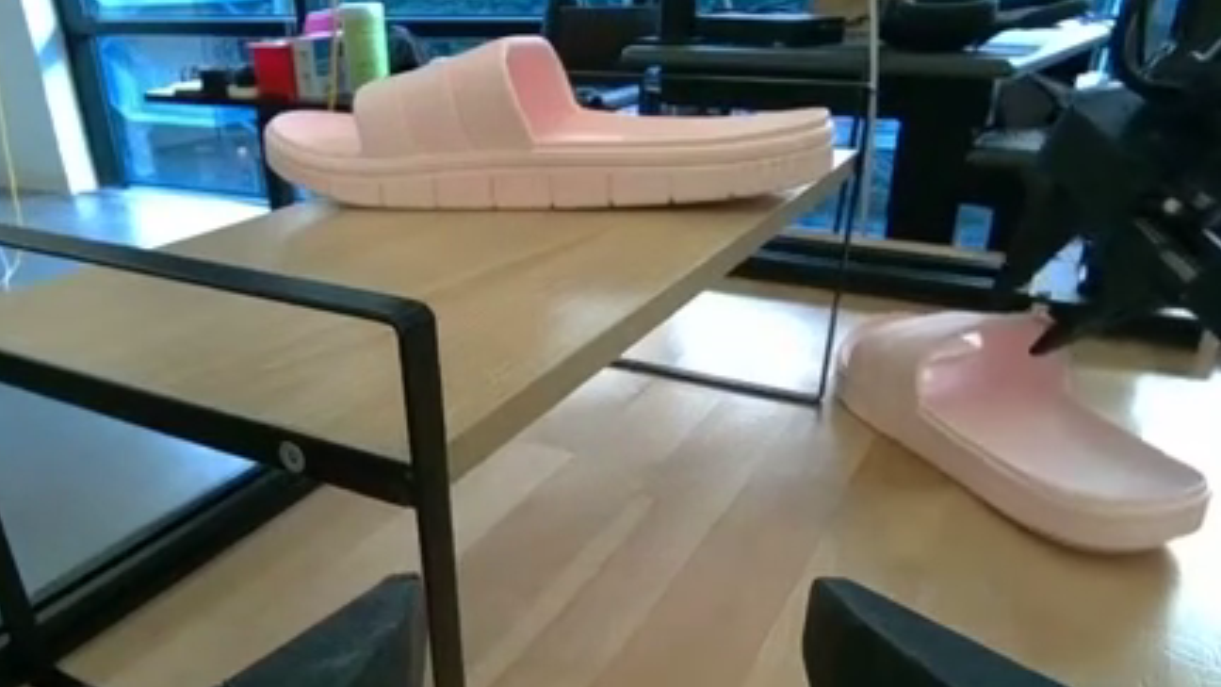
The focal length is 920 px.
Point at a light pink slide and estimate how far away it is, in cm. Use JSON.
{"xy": [1030, 433], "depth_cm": 45.7}
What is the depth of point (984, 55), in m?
0.87
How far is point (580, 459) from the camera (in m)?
0.49
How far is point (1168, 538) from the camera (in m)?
0.39
